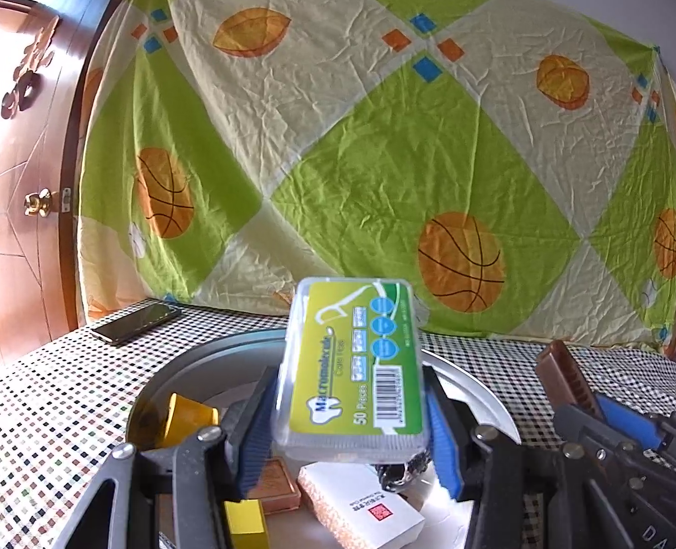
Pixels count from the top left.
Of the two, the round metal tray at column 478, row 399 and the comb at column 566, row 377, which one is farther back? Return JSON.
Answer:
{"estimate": "round metal tray"}
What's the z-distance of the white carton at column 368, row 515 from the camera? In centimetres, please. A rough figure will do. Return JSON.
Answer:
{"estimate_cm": 13}
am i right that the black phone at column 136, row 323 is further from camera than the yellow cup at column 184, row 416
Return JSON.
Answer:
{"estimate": true}
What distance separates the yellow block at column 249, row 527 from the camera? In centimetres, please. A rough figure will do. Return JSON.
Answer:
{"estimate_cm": 11}
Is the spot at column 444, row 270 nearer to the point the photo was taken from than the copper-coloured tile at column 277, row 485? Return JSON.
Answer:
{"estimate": false}
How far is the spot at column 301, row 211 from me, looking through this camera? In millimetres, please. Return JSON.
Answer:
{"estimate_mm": 466}
